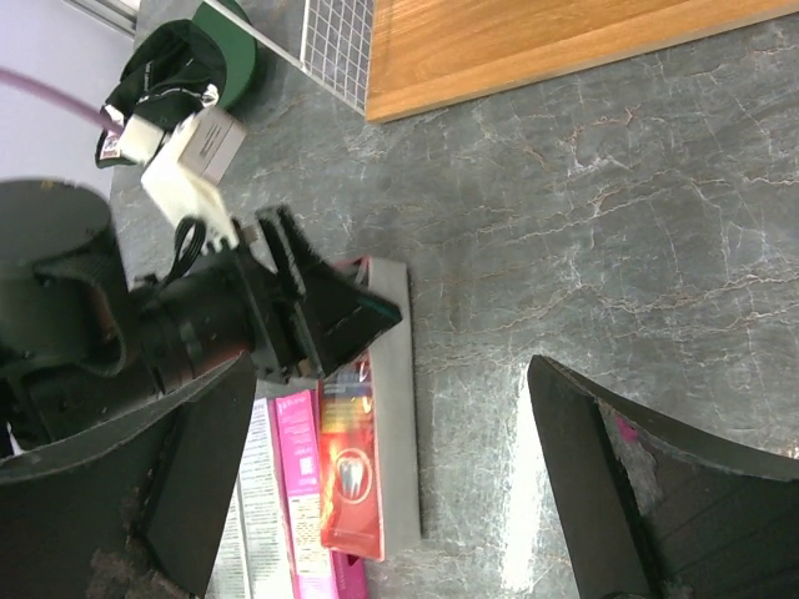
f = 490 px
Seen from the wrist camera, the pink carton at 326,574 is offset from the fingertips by 0.047 meters to the left.
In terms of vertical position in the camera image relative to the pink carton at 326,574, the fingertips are further up.
